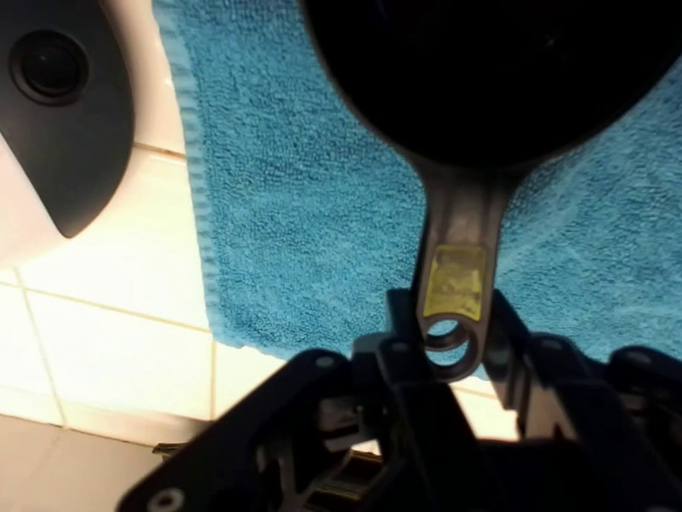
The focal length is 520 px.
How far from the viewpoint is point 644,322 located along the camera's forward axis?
23.8cm

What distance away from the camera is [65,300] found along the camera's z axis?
299 millimetres

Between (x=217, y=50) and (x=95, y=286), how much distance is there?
16.2cm

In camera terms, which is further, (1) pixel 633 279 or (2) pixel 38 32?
(1) pixel 633 279

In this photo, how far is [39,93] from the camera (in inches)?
6.80

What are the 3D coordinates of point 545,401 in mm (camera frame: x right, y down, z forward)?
(44, 31, 110)

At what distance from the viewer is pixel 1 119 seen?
0.170m

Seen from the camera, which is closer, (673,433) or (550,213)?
(673,433)

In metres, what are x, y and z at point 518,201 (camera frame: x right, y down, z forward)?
(0.071, -0.022, 0.207)

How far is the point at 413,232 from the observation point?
0.224 m

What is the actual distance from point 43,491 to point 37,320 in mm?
133

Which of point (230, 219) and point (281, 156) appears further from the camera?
point (230, 219)

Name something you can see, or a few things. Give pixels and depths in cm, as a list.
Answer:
- dark bowl [492, 77]: 16.5 cm

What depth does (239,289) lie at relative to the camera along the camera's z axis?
0.860 feet

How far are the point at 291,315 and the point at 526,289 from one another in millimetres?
117

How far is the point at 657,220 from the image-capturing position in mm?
204

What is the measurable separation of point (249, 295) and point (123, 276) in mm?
71

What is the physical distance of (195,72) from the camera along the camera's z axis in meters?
0.194
